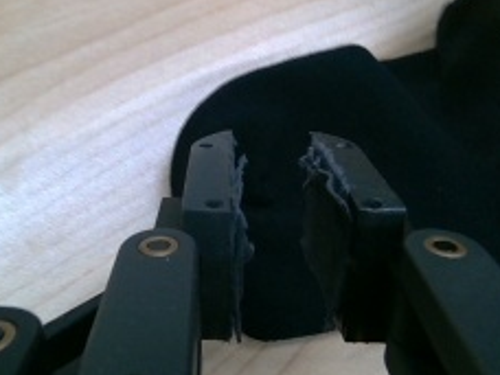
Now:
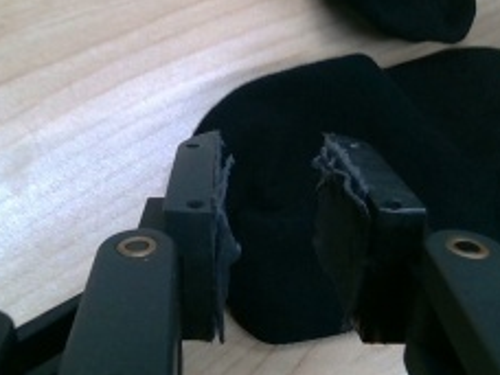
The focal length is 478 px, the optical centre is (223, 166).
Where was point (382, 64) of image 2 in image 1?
[379, 56]
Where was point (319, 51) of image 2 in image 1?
[315, 44]
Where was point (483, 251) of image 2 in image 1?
[461, 250]
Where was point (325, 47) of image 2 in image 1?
[322, 39]
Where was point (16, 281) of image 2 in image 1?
[7, 277]
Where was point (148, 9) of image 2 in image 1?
[139, 6]
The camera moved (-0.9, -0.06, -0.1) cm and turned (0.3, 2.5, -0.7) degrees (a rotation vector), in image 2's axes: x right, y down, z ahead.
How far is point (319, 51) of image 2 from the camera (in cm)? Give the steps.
Same point in image 1: (315, 44)
Lens distortion: small
With the camera's turn undone = (315, 44) rotated by (-0.3, -2.5, 0.7) degrees = (295, 49)
Parallax in x = 295 - 319 = -24 px
Pixels from centre = 295 - 223 = 72 px
Depth = (focal length * move right - pixels from centre * move ahead) / parallax = (478 * (-0.9) - 72 * (-0.1)) / (-24) = (-430.2 - (-7.2)) / (-24) = -423 / (-24) = 17.6 cm
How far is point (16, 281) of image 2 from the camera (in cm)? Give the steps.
Same point in image 1: (7, 277)
Lens distortion: small
With the camera's turn undone = (7, 277) rotated by (-0.3, -2.5, 0.7) degrees = (-20, 279)
Parallax in x = -20 - 16 = -36 px
Pixels from centre = -20 - 223 = -243 px
Depth = (focal length * move right - pixels from centre * move ahead) / parallax = (478 * (-0.9) - (-243) * (-0.1)) / (-36) = (-430.2 - 24.3) / (-36) = -454.5 / (-36) = 12.6 cm
